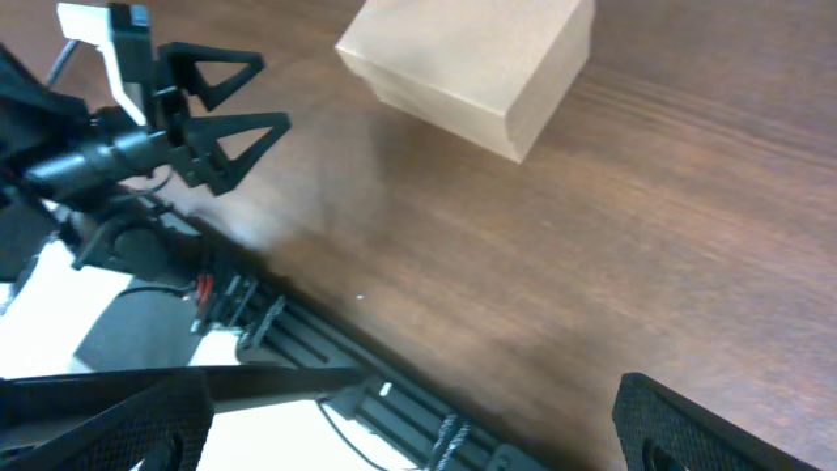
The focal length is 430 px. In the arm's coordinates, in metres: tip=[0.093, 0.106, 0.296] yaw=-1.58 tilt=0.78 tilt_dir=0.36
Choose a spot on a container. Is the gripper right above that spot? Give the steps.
Container: at (464, 59)
Where the gripper would land: (531, 367)
Offset right in the picture ≈ -0.029 m
Offset up in the picture ≈ 0.252 m
Picture right, in the arm's axes = (cos(yaw), sin(yaw)) = (cos(-1.58), sin(-1.58)) = (-0.009, -1.000)
Picture up, in the arm's axes = (-sin(yaw), cos(yaw)) = (1.000, -0.009)
Move = offset right × picture right + offset up × picture up = -0.029 × (-0.009, -1.000) + 0.252 × (1.000, -0.009) = (0.252, 0.027) m
Target = tip + move = (0.093, 0.106) + (0.252, 0.027) = (0.345, 0.133) m
Length of the move = √(0.252² + 0.027²) = 0.253 m
Lined up (within 0.02 m)? 0.253 ≥ 0.02, so no
